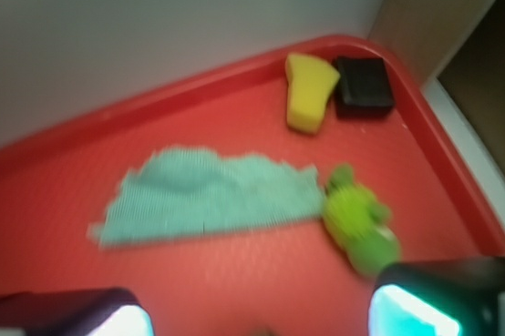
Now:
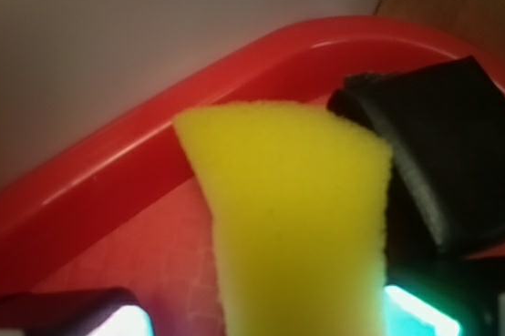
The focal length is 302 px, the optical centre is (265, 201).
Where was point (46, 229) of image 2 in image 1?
[243, 77]
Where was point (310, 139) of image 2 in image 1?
[321, 68]
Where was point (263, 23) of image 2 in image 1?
[322, 34]
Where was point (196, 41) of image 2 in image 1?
[299, 36]
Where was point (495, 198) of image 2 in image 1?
[367, 95]
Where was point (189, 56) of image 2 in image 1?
[296, 39]
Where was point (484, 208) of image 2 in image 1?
[362, 96]
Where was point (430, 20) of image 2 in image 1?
[385, 44]
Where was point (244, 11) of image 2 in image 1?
[316, 30]
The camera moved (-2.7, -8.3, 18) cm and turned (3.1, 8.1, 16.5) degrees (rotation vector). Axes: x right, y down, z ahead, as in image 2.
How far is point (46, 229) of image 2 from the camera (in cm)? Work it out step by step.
Same point in image 1: (243, 77)
Lens distortion: too large to triangulate
Estimated depth ~ 6.8 cm
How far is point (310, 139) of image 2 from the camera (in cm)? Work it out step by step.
Same point in image 1: (321, 68)
Lens distortion: small
Without the rotation = (321, 68) rotated by (-3.1, -8.1, -16.5) degrees = (241, 84)
Disparity in x = 241 - 310 = -69 px
Pixels from centre = 241 - 265 = -24 px
Depth = (focal length * move right - pixels from centre * move ahead) / disparity = (302 * (-2.7) - (-24) * 18) / (-69) = (-815.4 - (-432)) / (-69) = -383.4 / (-69) = 5.6 cm
